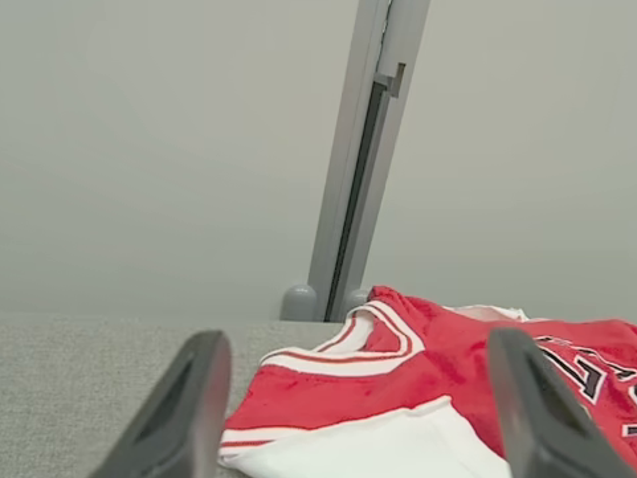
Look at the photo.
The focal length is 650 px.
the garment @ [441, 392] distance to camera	31 centimeters
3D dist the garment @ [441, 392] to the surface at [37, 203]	49 centimeters
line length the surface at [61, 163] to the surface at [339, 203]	28 centimeters
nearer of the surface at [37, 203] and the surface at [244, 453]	the surface at [244, 453]
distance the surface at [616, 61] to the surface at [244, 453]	64 centimeters
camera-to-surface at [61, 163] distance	65 centimeters
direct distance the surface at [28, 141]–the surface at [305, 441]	48 centimeters
